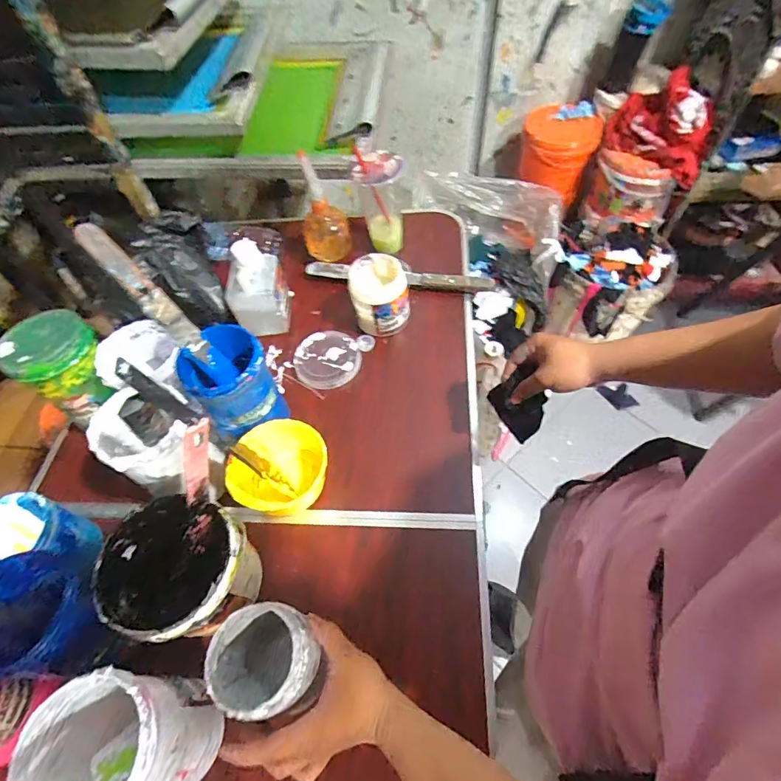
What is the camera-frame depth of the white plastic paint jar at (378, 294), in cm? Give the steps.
Edge pixels: (378, 253), (378, 337)
Real size across the line of sight ~ 12.8 cm
Size in pixels = 337 - 253 = 84 px
Focal length ~ 440 px
Distance from the camera = focal length * real size / size in pixels = 440 * 12.8 / 84 = 67.0 cm
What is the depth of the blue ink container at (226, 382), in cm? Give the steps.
Edge pixels: (204, 328), (250, 429)
Real size across the line of sight ~ 14.1 cm
Size in pixels = sqrt((250 - 204)**2 + (429 - 328)**2) = 111 px
Distance from the camera = focal length * real size / size in pixels = 440 * 14.1 / 111 = 55.9 cm
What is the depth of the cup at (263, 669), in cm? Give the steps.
Edge pixels: (264, 601), (264, 721)
Real size across the line of sight ~ 10.5 cm
Size in pixels = 721 - 601 = 120 px
Distance from the camera = focal length * real size / size in pixels = 440 * 10.5 / 120 = 38.5 cm
